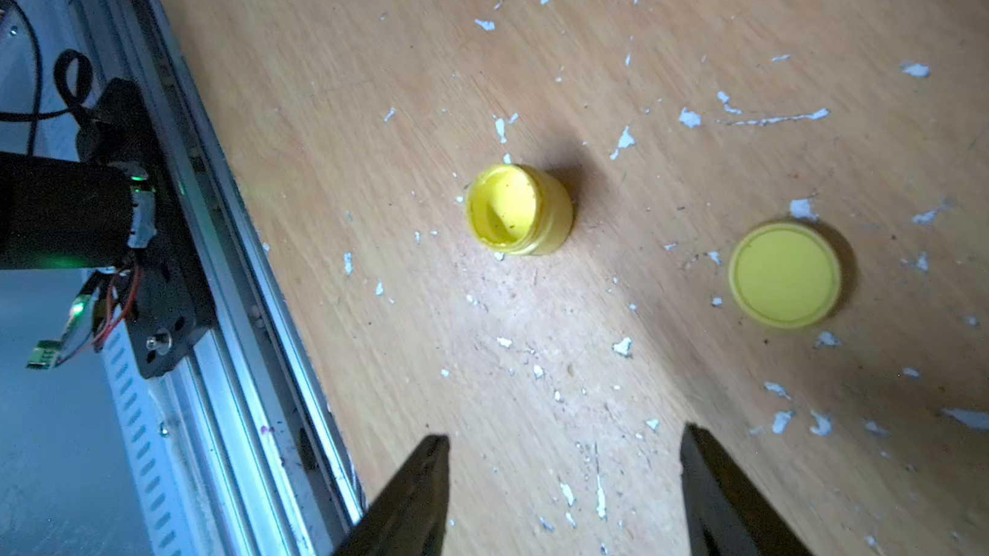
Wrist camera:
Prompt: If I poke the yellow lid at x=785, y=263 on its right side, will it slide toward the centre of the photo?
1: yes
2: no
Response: 1

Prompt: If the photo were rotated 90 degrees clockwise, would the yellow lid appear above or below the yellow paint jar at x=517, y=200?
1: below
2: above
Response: 1

